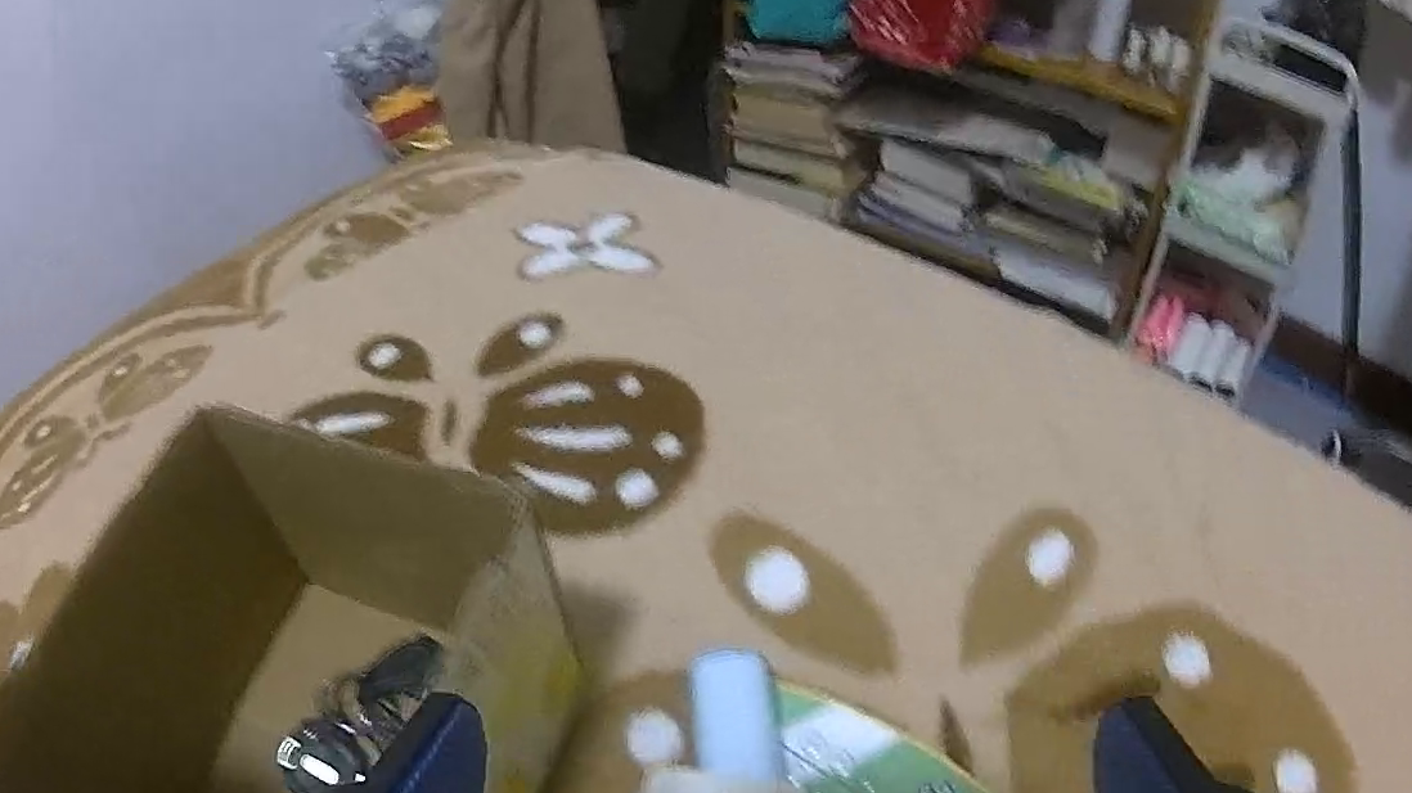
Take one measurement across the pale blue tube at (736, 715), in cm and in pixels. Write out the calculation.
Physical span ≈ 2.8 cm
Endpoints: (691, 718), (778, 714)
Span in pixels = √((778 − 691)² + (718 − 714)²) = 87 px
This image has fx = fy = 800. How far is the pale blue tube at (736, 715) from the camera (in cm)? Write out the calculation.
Distance from the camera = focal length × physical span ÷ span in pixels = 800 × 2.8 ÷ 87 = 25.7 cm
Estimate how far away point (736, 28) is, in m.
1.040
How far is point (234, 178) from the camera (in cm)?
100.1
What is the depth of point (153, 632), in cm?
20.8
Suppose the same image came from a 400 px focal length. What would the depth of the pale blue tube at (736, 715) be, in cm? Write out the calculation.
Distance from the camera = focal length × physical span ÷ span in pixels = 400 × 2.8 ÷ 87 = 12.9 cm
